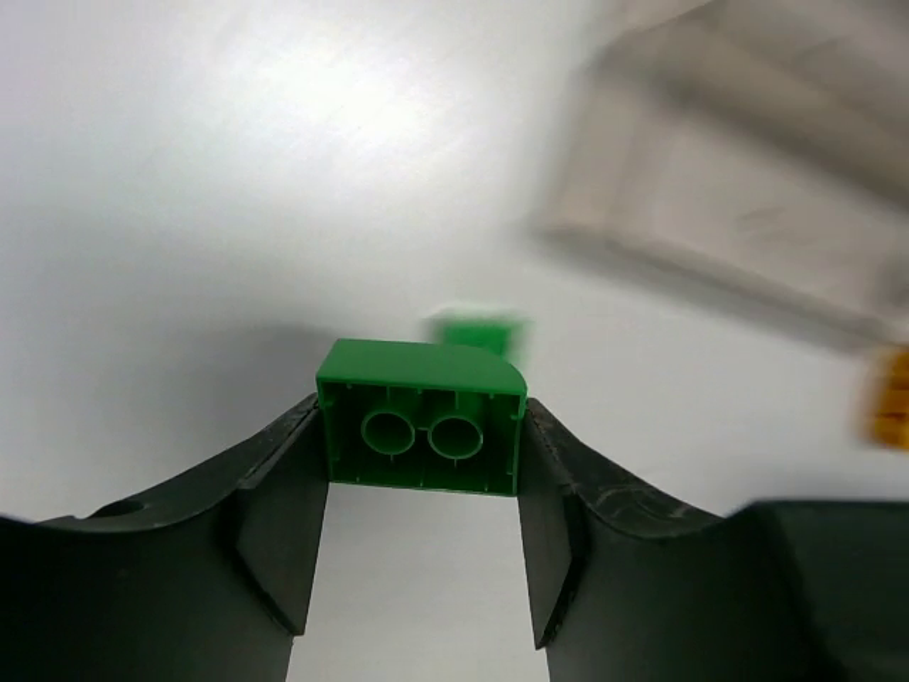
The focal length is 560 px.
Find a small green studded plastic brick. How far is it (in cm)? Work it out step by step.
Pixel: (421, 415)
Edges: (322, 408), (520, 423)
Apparent span = √((520 − 322)² + (423 − 408)²) = 199 px
Physical span ≈ 4.6 cm
Depth = focal length × physical span / apparent span = 560 × 4.6 / 199 = 12.9 cm
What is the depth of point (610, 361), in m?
0.26
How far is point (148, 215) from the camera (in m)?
0.20
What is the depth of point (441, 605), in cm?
27.2
